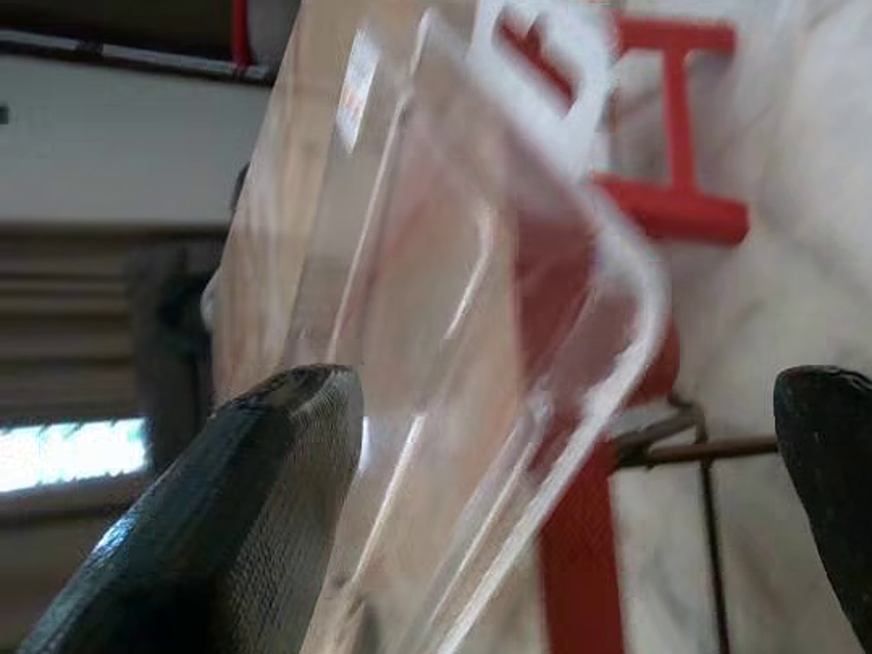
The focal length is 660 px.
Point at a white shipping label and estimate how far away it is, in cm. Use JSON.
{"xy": [364, 57], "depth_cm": 18.6}
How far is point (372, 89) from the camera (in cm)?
18.1
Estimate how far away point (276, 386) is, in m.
0.086
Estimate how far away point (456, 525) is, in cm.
13.1
